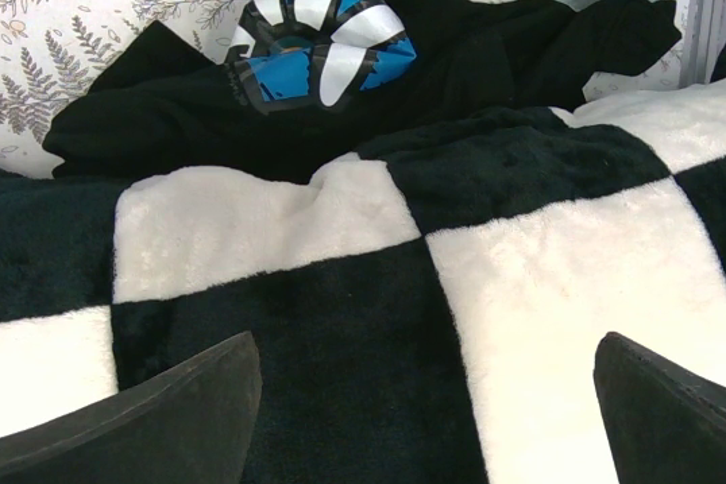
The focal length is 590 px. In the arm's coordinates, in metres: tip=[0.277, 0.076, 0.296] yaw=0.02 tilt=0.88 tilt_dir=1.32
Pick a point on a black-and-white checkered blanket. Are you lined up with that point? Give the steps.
Black-and-white checkered blanket: at (429, 279)
Where the gripper would land, going straight down: (348, 306)
Offset right in the picture ≈ 0.037 m
Offset up in the picture ≈ 0.011 m
Picture right, in the arm's axes = (cos(yaw), sin(yaw)) = (cos(0.02), sin(0.02)) = (1.000, 0.020)
Picture up, in the arm's axes = (-sin(yaw), cos(yaw)) = (-0.020, 1.000)
Move = offset right · picture right + offset up · picture up = 0.037 · (1.000, 0.020) + 0.011 · (-0.020, 1.000) = (0.037, 0.012) m
Target = tip + move = (0.277, 0.076) + (0.037, 0.012) = (0.314, 0.088) m
Length of the move = √(0.037² + 0.012²) = 0.039 m
Lined up (within 0.02 m)? 0.039 ≥ 0.02, so no
